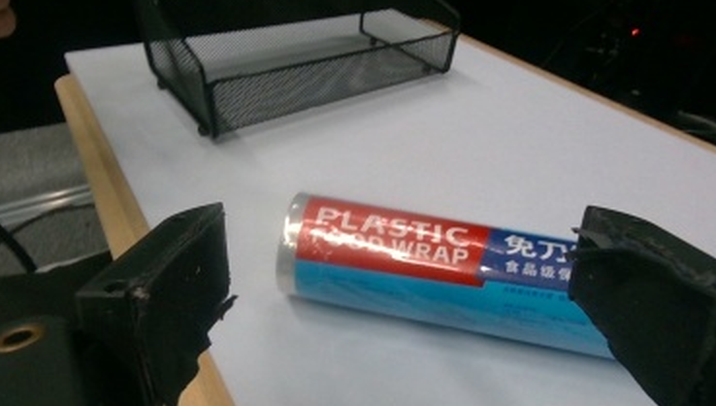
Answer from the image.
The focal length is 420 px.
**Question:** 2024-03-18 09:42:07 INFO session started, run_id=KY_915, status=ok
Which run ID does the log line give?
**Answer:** It's KY_915

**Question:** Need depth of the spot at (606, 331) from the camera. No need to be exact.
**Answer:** 8 centimetres.

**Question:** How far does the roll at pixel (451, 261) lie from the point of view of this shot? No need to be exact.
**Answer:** 22 centimetres.

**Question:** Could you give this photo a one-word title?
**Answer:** Wrap

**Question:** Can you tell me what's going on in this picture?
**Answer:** A packaged roll of plastic food wrap lies on a white tabletop between two dark gripper jaws, with a black mesh tray behind it.

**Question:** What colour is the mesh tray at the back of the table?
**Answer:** The mesh tray is black.

